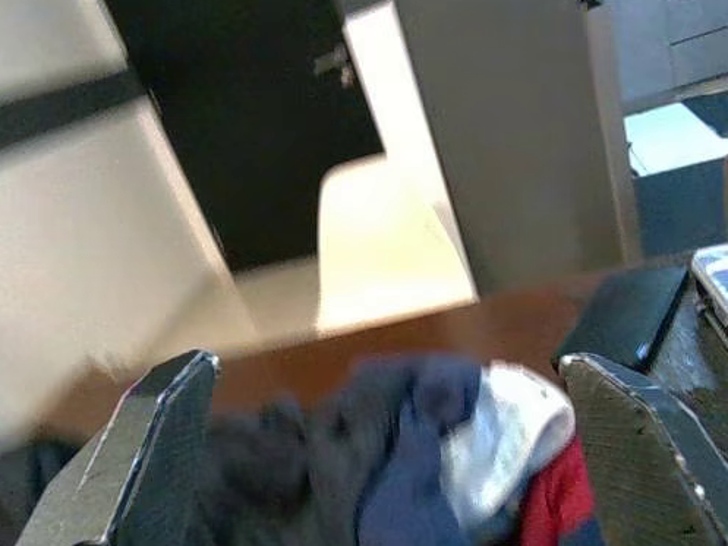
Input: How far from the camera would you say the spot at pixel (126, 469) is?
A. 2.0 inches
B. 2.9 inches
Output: B
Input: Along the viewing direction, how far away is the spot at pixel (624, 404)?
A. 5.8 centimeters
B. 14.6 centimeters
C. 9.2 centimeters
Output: C
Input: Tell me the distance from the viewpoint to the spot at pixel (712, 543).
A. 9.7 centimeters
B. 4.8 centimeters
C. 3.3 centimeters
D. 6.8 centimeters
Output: D
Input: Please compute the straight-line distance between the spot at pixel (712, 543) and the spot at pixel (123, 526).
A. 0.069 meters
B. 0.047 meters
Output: A
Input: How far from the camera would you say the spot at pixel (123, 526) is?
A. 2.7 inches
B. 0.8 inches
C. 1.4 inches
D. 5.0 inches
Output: A
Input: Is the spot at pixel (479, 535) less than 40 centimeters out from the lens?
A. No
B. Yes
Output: B
